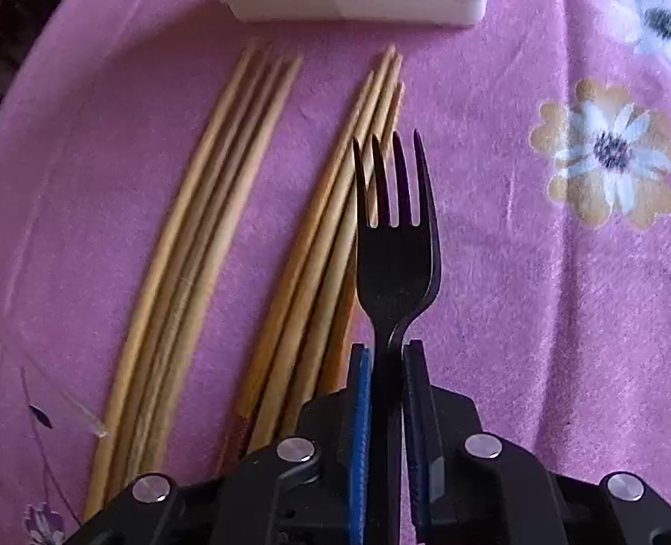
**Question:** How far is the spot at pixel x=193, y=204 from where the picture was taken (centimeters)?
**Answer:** 19cm from the camera.

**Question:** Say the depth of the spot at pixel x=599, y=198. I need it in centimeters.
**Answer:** It's 14cm away.

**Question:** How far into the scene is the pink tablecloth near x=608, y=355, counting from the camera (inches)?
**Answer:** It's 5in away.

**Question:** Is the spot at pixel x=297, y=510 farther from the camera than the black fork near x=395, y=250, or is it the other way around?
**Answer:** That would be the black fork near x=395, y=250.

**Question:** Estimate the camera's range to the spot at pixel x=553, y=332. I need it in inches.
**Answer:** 5in from the camera.

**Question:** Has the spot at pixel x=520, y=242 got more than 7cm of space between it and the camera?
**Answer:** Yes

